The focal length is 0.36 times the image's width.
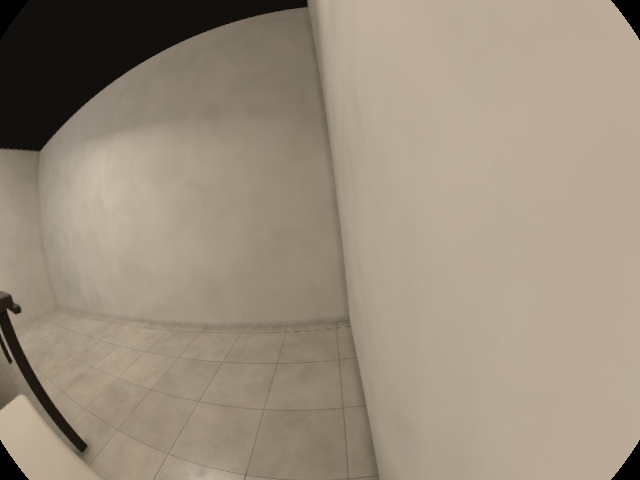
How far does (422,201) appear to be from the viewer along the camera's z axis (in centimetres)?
17.6

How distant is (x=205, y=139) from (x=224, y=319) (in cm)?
136.2

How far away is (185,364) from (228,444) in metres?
0.71

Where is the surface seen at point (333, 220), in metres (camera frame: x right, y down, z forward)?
(0.087, -0.125, 1.458)

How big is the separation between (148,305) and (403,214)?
2251 millimetres

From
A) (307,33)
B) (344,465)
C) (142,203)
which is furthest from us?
(142,203)

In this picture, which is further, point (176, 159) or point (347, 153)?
point (176, 159)

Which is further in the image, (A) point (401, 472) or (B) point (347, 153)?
(B) point (347, 153)

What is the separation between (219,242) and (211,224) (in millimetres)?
141

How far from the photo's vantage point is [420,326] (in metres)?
0.20

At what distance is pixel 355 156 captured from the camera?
1.598 ft

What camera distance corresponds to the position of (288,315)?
1.57 meters

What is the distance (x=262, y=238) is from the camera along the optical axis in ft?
4.88

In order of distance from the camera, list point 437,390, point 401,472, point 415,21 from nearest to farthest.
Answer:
point 415,21 → point 437,390 → point 401,472

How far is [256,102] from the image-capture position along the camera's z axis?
133.5 centimetres

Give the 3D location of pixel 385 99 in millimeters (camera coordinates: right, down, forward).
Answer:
(73, -156, 213)

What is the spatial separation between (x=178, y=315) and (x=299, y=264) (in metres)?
1.18

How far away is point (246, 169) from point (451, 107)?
58.37 inches

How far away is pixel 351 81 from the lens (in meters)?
0.36

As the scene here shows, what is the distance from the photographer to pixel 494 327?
8.9cm

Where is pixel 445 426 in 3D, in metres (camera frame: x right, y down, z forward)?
(0.106, 0.158, 0.126)

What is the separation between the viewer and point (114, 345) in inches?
46.75

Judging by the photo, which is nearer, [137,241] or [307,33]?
[307,33]
